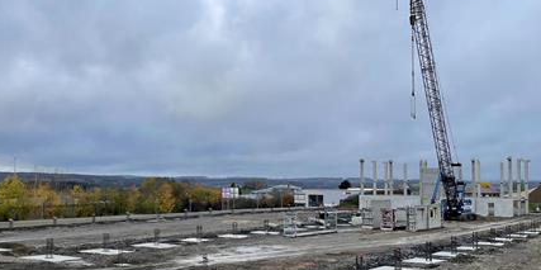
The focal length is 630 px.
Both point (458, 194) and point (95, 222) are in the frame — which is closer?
point (95, 222)

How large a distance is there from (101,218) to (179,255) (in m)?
29.7

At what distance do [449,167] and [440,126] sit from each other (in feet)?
18.0

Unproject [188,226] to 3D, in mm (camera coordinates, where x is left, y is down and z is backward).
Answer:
(6750, 7476, -51288)

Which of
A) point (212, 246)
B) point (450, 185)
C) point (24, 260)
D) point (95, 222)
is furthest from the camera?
point (450, 185)

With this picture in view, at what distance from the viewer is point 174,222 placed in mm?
56034

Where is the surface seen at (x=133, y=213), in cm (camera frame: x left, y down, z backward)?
(1548, 889, -7055)

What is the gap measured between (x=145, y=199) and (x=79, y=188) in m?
10.4

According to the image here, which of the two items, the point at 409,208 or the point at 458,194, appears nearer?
the point at 409,208

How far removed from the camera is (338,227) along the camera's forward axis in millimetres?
53770

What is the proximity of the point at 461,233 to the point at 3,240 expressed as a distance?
109 ft

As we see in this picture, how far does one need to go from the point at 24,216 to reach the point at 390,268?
42.8 m

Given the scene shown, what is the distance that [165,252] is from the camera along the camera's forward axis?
31757 mm

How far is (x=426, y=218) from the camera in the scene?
53542 mm

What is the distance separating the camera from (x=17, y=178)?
6695cm

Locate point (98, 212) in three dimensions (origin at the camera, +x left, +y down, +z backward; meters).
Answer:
(18.48, 8.30, -66.71)

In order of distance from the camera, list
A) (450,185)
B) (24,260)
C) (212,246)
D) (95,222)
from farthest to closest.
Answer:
(450,185) → (95,222) → (212,246) → (24,260)

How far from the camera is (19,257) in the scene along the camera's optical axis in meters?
28.9

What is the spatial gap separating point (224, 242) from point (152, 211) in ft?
122

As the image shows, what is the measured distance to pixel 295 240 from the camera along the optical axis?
41823 mm

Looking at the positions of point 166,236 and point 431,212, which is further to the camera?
point 431,212

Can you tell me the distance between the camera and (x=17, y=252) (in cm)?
3083

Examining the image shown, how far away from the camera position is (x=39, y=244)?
35341 millimetres
